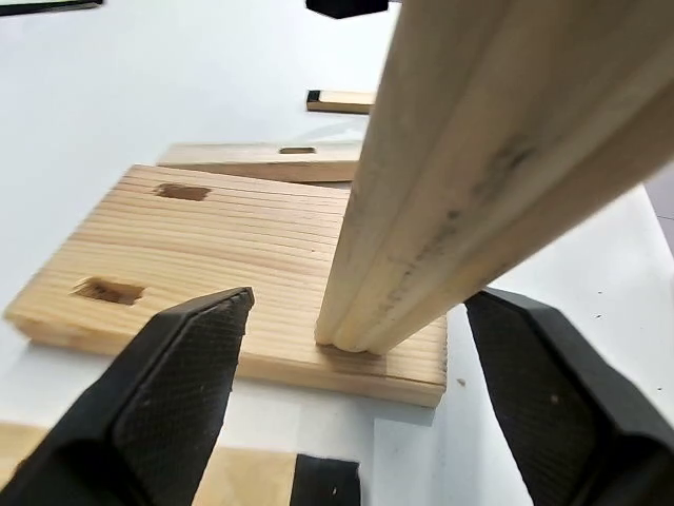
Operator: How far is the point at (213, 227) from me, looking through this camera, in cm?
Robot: 20.4
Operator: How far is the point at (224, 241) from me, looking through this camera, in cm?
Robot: 19.6
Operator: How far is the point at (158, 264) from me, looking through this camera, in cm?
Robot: 18.4
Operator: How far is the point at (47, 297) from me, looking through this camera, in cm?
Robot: 16.9
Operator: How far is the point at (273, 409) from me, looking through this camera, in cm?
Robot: 15.3
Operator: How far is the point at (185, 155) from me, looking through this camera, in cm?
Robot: 25.5
